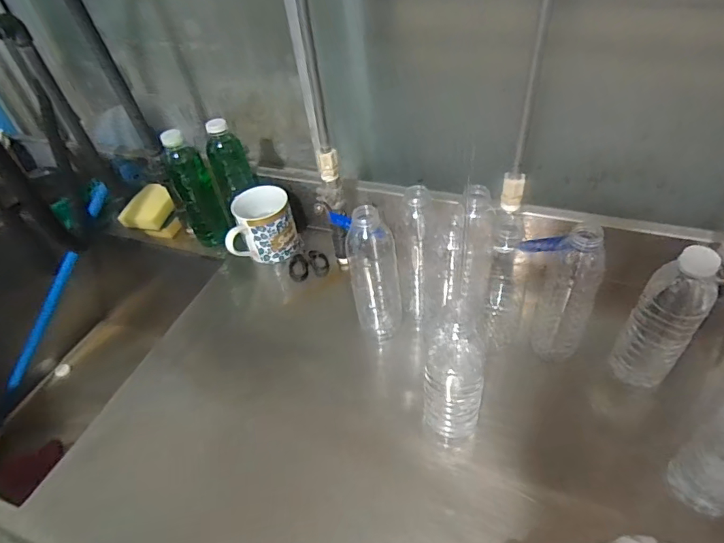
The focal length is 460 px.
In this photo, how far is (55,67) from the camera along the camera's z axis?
0.948m

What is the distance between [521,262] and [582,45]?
0.400m

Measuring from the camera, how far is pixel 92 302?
1102mm

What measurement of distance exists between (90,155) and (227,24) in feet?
1.081

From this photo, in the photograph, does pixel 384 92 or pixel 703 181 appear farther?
pixel 384 92

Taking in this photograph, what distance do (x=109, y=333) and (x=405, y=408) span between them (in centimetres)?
86.6

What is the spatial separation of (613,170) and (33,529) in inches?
33.56

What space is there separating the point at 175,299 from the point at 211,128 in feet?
2.337

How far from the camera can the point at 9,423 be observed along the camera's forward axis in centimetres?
94.4

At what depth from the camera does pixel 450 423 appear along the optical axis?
0.525 meters

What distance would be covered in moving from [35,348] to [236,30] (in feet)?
2.521

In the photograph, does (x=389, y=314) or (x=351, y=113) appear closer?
(x=389, y=314)

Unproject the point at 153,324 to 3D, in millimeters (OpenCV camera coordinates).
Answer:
(-559, 142, 1252)

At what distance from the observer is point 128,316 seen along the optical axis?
1196 millimetres

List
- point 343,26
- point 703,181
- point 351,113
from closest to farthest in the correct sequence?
point 703,181 < point 343,26 < point 351,113

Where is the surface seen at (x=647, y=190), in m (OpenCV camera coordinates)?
(0.415, -0.117, 0.653)

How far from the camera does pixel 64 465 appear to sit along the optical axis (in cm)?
56.2

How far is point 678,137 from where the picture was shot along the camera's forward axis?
592mm

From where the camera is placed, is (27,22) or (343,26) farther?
(27,22)

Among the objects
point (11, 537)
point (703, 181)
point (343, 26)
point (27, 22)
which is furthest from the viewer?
point (27, 22)

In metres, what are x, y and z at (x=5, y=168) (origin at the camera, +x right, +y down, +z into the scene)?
(-0.418, -0.121, 0.552)

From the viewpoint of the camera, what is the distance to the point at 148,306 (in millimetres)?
1235

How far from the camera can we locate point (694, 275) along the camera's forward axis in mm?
423
